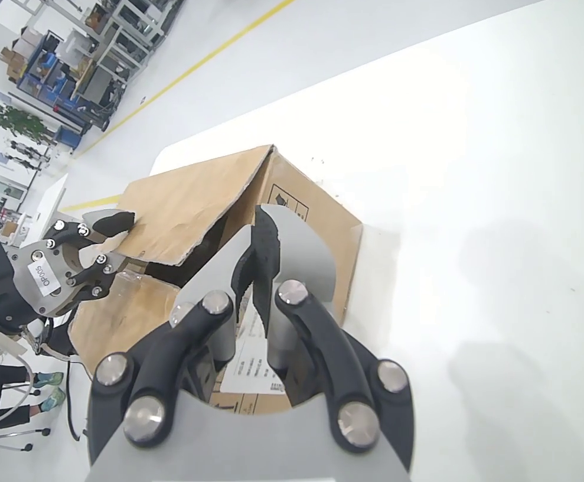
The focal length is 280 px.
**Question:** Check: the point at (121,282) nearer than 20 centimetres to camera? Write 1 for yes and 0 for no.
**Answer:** 0

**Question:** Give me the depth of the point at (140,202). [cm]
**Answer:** 31.2 centimetres.

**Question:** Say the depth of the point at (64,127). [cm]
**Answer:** 463.4 centimetres.

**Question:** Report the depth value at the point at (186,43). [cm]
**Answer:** 316.1 centimetres.

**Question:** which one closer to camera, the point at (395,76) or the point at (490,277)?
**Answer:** The point at (490,277).

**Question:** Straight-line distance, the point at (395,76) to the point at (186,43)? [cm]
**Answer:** 384.0 centimetres.

